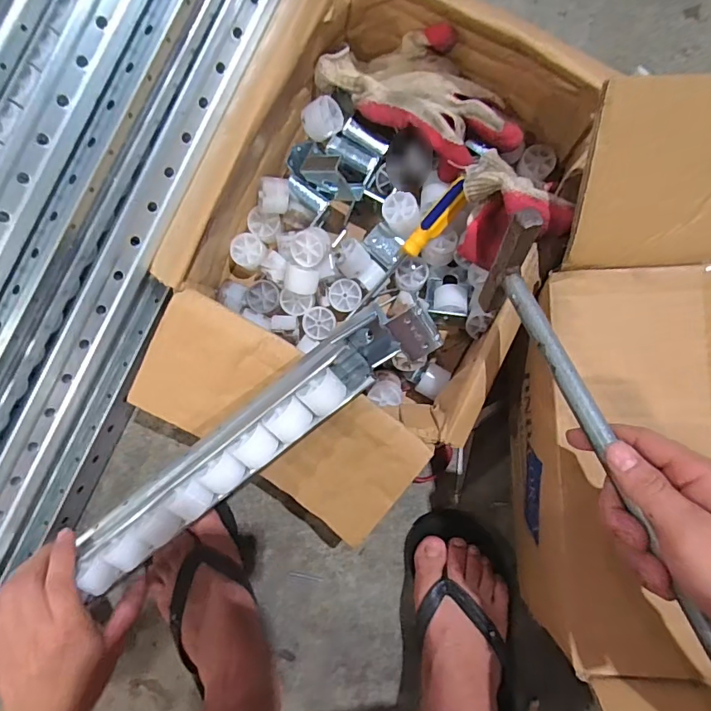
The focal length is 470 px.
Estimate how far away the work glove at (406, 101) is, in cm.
45.6
